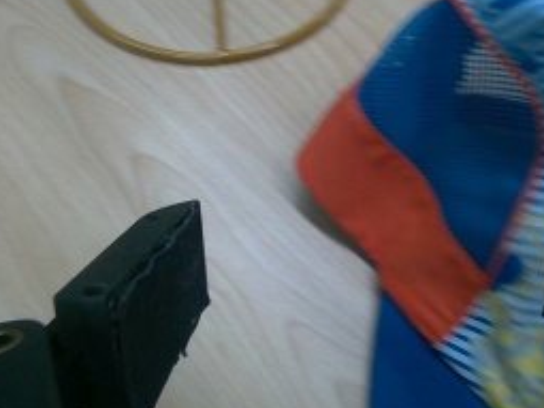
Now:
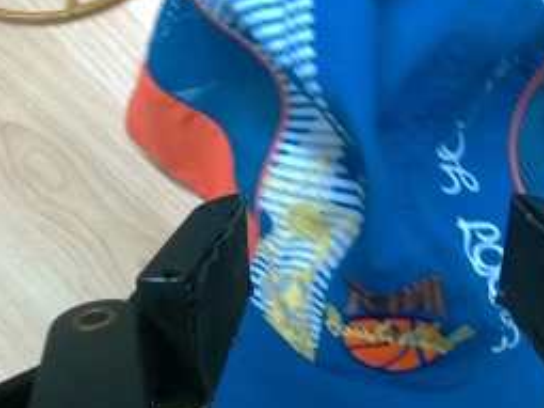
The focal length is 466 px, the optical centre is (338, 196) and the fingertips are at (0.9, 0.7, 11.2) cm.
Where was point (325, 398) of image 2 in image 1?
out of view
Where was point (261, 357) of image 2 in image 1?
out of view
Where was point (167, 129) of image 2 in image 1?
[354, 169]
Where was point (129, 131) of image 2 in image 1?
[299, 171]
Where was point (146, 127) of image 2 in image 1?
[326, 165]
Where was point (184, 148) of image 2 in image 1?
[365, 193]
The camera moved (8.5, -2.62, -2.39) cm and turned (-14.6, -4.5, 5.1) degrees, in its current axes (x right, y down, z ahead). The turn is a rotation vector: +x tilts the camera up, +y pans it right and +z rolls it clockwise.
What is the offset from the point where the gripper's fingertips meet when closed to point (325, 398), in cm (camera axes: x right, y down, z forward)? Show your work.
In image 1: out of view, so can't triangulate
Estimated depth ≈ 17.2 cm
Right of the camera = (x - centre x) · depth / focal length = (325 - 338) · 17.2 / 466 = -0.5 cm
Down from the camera = (y - centre y) · depth / focal length = (398 - 196) · 17.2 / 466 = 7.5 cm
From the fingertips = (right, down, depth) - fingertips = (-0.5, 7.5, 17.2) - (0.9, 0.7, 11.2) = (-1.4, 6.8, 6.0) cm
Would closing now pinch that exact spot? no
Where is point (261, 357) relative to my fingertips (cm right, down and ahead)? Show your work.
In image 1: out of view, so can't triangulate
Estimated depth ≈ 17.3 cm
Right of the camera = (x - centre x) · depth / focal length = (261 - 338) · 17.3 / 466 = -2.9 cm
Down from the camera = (y - centre y) · depth / focal length = (357 - 196) · 17.3 / 466 = 6.0 cm
From the fingertips = (right, down, depth) - fingertips = (-2.9, 6.0, 17.3) - (0.9, 0.7, 11.2) = (-3.8, 5.3, 6.1) cm
Would closing now pinch that exact spot? no
